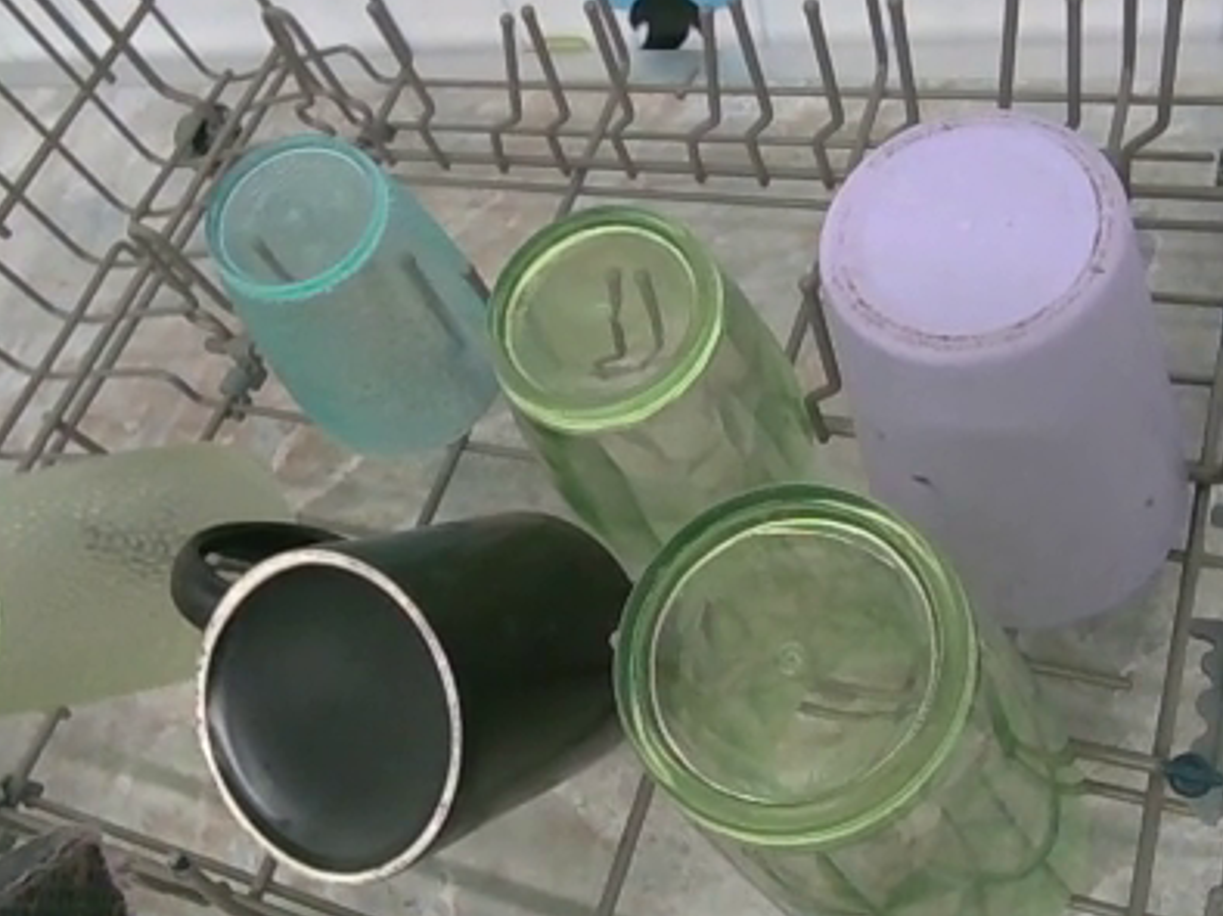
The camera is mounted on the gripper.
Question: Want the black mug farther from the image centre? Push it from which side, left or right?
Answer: right

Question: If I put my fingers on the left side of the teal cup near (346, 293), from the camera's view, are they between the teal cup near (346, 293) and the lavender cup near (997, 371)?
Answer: no

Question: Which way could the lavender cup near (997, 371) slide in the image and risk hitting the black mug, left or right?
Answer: left

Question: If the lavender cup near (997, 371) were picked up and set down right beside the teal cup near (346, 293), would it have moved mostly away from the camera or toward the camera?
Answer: away from the camera

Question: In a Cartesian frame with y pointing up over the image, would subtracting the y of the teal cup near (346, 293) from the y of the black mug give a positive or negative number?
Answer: negative

